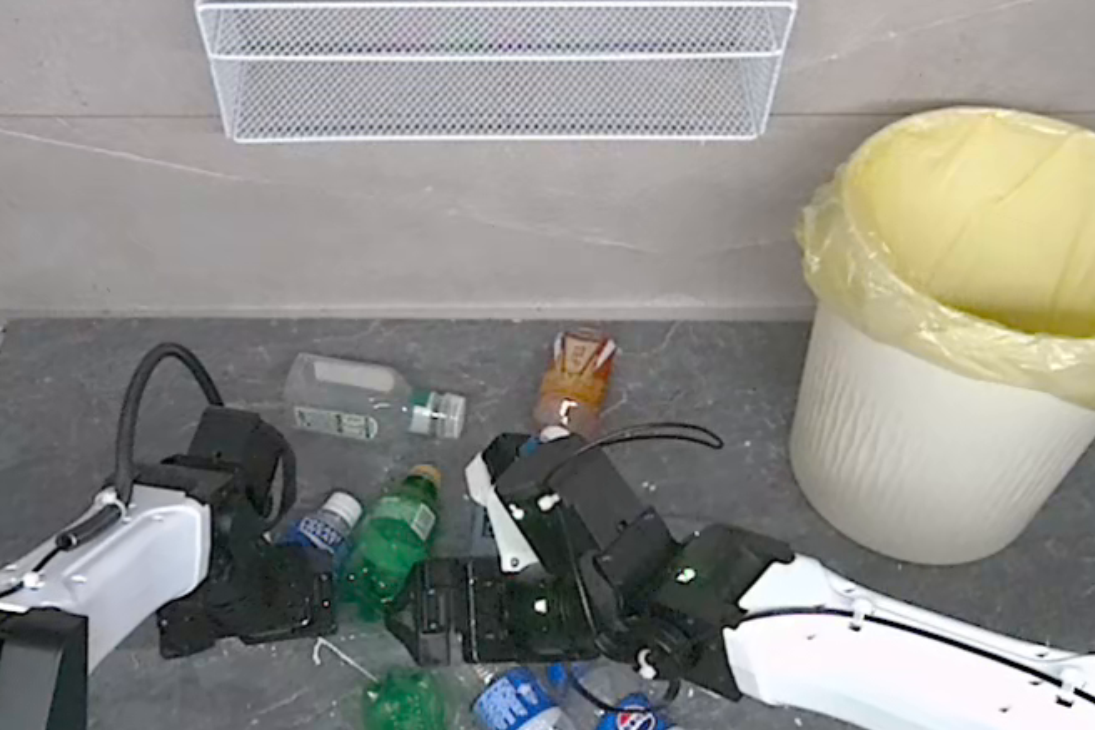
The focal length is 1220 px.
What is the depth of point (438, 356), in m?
1.205
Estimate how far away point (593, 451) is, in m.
0.663
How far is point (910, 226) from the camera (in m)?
1.037
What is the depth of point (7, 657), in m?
0.508
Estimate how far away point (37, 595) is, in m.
0.551
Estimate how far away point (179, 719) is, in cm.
95.4
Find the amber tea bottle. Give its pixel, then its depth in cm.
(578, 363), 112.2 cm
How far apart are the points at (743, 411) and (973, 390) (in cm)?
32.9
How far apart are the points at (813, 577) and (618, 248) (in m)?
0.651
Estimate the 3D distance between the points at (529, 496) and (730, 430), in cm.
52.3
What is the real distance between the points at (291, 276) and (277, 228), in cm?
7.4
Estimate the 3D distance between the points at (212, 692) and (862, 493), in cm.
55.5
